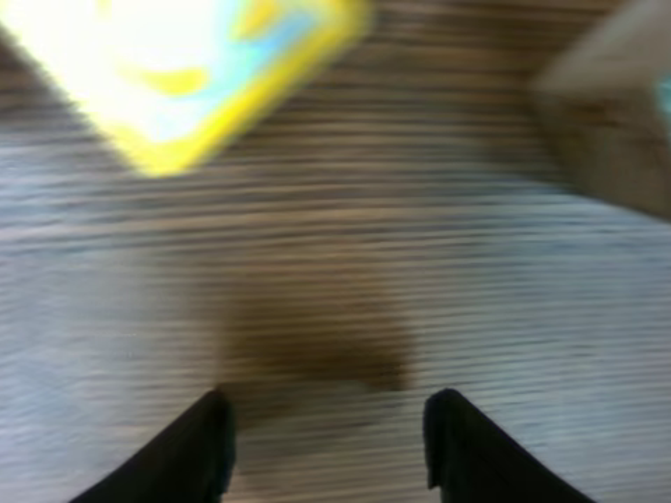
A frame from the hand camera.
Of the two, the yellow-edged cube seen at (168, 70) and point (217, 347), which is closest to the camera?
the yellow-edged cube seen at (168, 70)

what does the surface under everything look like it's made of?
Wood, or a wood-grain finish

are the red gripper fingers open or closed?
They're open, but they're black, not red.

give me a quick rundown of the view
Blurry close-up looking down at a streaky surface, with two gripper fingertips poking in from the bottom. A yellow-bordered blocky item with a pale, blue-tinged face is cut off at the top left, and a brownish block with a bit of teal is cut off at the top right. Nothing is between the fingertips.

